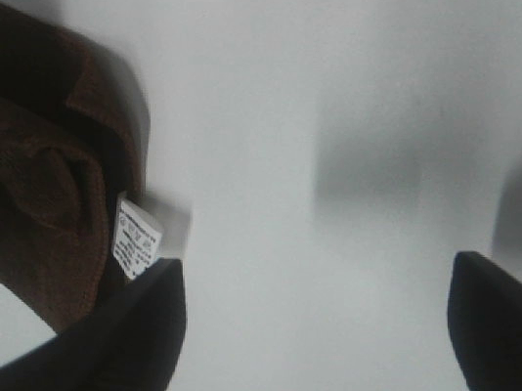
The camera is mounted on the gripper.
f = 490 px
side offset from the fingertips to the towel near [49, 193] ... left: 11.6 cm
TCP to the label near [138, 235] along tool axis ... 7.7 cm
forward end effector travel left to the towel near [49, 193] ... 10.3 cm
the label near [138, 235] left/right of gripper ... left
